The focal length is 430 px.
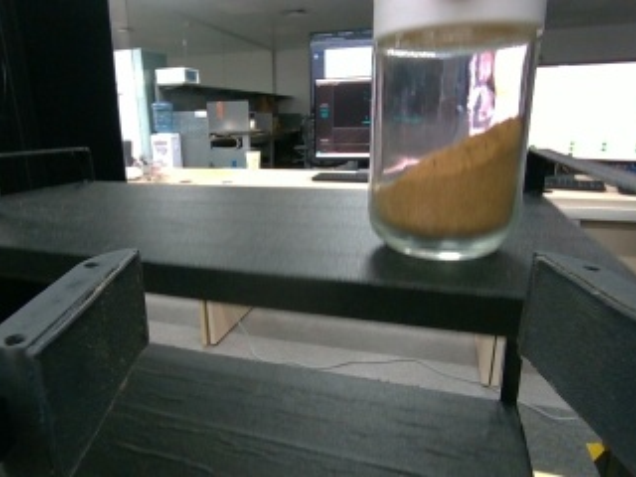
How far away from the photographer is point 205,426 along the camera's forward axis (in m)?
0.276

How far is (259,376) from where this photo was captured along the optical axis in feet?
1.083

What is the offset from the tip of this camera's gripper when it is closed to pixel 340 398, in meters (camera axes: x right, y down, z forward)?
(0.014, 0.106, 0.193)

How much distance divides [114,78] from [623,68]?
1745 millimetres

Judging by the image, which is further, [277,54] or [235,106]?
[277,54]

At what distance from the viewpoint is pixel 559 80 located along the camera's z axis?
63.60 inches

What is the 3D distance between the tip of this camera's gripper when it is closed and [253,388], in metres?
0.233

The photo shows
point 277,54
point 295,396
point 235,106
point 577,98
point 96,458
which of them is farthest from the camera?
point 277,54

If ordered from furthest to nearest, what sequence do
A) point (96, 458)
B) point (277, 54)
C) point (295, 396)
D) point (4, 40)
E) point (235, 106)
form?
point (277, 54) → point (235, 106) → point (4, 40) → point (295, 396) → point (96, 458)

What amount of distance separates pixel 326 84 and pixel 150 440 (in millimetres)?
1658

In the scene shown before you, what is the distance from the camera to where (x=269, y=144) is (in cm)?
554.8

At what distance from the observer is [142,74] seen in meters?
4.565

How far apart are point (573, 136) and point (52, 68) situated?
5.774 feet

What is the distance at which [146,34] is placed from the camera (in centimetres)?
511.6

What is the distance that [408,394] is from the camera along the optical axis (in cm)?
31.1

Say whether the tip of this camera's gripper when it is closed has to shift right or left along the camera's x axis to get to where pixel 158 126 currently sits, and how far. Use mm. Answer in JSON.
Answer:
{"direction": "left", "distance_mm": 1733}

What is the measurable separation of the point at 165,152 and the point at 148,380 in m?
4.525

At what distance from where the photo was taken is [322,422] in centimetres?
28.1

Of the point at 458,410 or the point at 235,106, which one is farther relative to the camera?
the point at 235,106

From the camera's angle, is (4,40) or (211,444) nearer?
(211,444)

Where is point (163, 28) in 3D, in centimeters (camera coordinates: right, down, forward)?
(-189.4, -257.7, 517.8)

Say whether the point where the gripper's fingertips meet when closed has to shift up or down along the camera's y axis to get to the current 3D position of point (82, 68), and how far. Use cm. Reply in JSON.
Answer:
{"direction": "up", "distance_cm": 48.0}

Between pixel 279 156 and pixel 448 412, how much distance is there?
5815 mm

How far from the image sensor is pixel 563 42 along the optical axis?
531.2 centimetres

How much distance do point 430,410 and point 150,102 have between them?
503.8 cm

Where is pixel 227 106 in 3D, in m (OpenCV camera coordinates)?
(-0.956, -1.392, 4.499)

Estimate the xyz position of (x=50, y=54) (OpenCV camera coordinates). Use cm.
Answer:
(-74.9, -51.5, 115.8)
